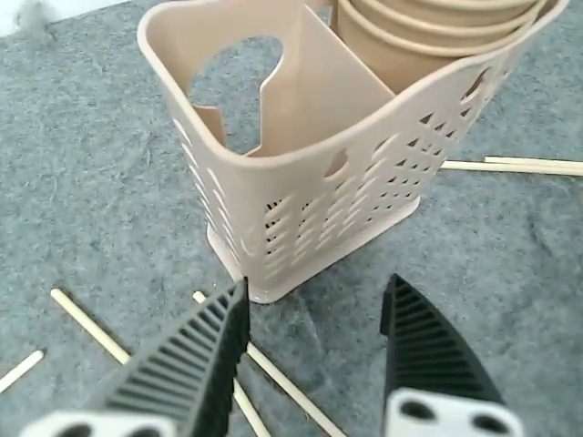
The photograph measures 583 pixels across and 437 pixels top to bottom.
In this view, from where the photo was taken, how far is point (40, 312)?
244 mm

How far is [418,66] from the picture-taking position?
0.145 metres

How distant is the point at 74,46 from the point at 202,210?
0.617ft

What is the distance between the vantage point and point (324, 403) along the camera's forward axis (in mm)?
225

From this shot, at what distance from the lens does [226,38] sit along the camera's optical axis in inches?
6.20

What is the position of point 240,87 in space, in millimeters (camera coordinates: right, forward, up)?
(-38, 317, 102)

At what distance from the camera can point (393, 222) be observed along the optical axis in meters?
0.265

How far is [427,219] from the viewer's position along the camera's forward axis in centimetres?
26.9

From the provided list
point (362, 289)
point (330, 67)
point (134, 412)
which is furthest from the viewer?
point (362, 289)

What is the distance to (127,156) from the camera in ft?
0.953

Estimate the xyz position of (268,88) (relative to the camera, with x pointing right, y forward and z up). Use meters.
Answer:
(-0.011, 0.199, 0.064)

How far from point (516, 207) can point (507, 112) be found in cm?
7.7

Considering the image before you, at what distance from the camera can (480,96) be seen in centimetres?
16.9

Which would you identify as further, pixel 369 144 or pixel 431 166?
pixel 431 166

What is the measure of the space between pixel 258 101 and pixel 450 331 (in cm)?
25.1

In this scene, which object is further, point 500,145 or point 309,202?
point 500,145

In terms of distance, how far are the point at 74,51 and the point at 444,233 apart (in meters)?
0.315
